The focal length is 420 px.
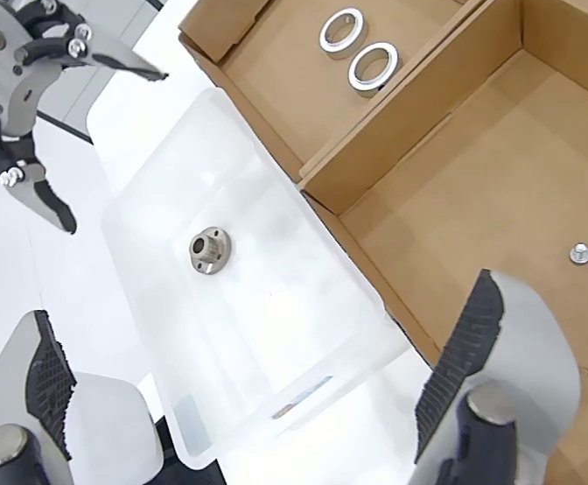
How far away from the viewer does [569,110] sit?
0.325m

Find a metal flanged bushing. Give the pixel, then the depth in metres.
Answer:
(208,250), 0.457 metres

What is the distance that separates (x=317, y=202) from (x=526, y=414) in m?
0.302

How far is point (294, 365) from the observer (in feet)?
1.261

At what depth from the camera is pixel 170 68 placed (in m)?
0.645

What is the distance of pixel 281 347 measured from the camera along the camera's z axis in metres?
0.399

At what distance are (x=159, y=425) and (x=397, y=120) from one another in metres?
0.491

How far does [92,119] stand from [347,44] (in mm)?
511

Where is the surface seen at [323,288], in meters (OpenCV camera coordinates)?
(0.023, 0.043, 0.391)

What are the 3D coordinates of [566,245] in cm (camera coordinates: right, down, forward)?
(18.8, 0.2, 29.7)

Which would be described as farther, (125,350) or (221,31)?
(125,350)

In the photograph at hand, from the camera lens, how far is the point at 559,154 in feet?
1.045

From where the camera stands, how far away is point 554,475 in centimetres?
25.5

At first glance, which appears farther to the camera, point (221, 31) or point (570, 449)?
point (221, 31)

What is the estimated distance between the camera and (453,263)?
0.334m

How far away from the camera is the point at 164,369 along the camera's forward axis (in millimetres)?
360

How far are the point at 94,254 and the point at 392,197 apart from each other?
1889 millimetres

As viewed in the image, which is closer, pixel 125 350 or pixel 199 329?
pixel 199 329
